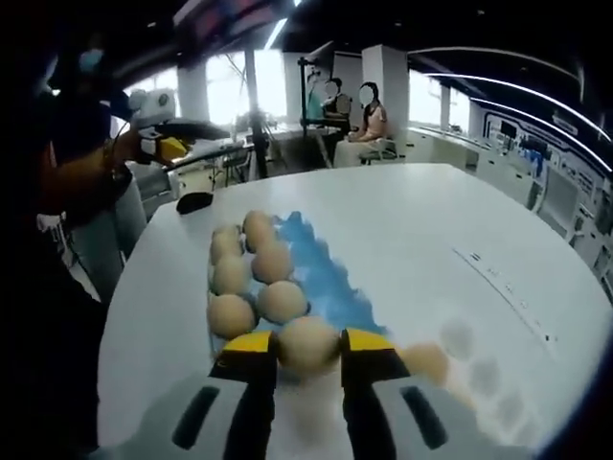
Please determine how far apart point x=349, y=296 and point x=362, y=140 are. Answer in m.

2.170 meters

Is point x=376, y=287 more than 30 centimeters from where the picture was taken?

No

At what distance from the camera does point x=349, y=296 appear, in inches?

7.5 inches

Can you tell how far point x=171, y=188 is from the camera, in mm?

1383 millimeters

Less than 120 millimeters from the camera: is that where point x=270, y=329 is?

No

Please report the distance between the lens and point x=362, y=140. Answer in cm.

197.8 centimeters

